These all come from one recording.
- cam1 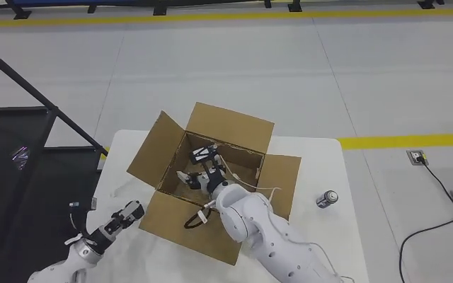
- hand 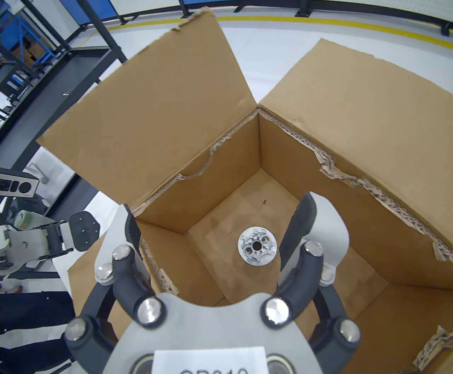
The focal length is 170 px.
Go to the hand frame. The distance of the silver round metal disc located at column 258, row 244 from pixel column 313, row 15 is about two hundred thirty-four centimetres.
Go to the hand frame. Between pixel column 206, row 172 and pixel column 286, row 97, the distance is fifteen centimetres.
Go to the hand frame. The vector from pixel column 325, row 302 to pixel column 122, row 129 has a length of twenty-one centimetres.
